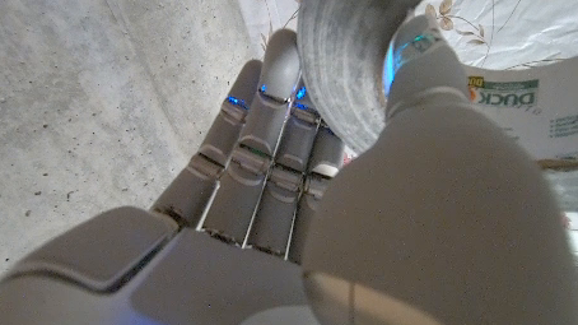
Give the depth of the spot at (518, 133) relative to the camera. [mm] Approx. 115 mm
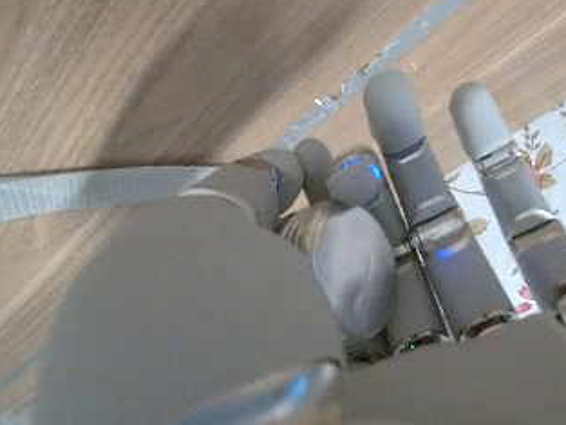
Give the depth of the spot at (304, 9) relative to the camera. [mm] Approx. 199 mm
